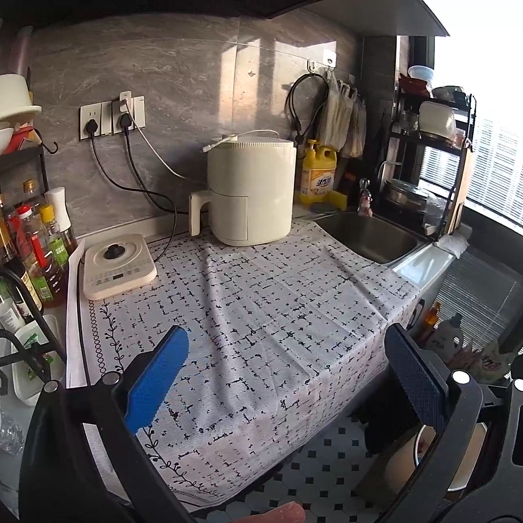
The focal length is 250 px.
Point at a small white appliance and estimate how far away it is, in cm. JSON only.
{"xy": [250, 171], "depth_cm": 51.6}
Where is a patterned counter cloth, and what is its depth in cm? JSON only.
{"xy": [286, 322], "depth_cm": 41.1}
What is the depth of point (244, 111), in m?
0.654
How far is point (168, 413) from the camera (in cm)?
24.3
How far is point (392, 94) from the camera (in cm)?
76.3
